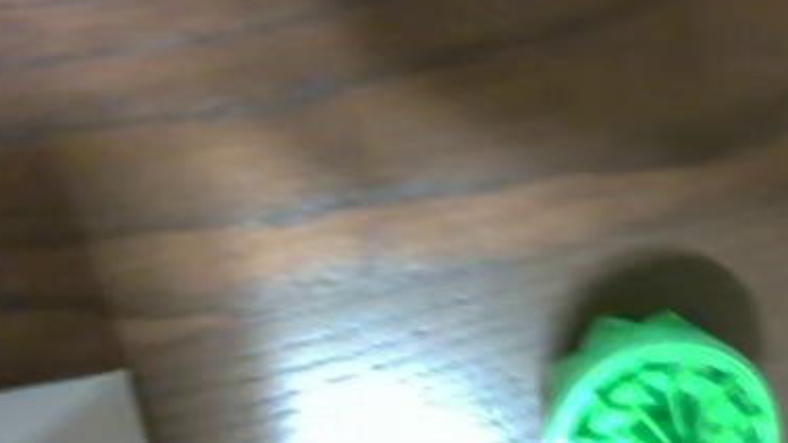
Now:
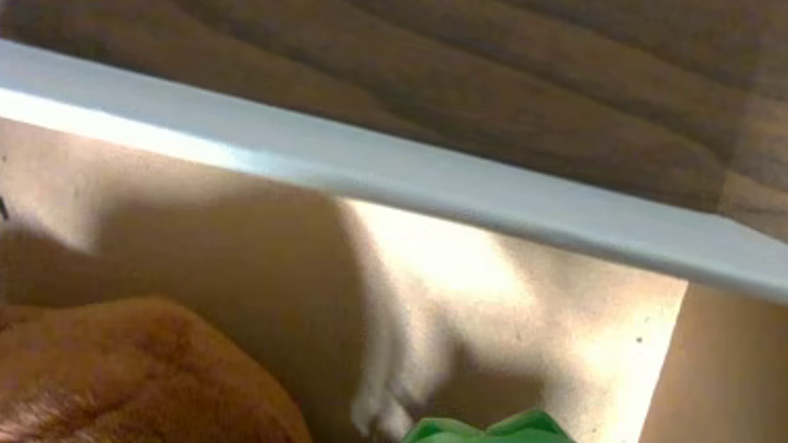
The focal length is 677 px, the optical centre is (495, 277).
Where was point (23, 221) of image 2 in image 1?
out of view
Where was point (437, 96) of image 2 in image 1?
out of view
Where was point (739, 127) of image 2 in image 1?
[101, 279]
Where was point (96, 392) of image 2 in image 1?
out of view
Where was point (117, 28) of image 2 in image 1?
out of view
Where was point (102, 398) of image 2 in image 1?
out of view
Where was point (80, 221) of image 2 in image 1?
out of view
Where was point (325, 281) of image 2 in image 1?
out of view
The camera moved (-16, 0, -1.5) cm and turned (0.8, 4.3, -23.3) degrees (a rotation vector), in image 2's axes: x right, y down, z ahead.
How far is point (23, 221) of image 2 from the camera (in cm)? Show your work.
Same point in image 1: out of view, so can't triangulate
Estimated depth ≈ 16.8 cm
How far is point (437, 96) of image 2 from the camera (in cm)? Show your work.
Same point in image 1: out of view, so can't triangulate
Estimated depth ≈ 16.5 cm
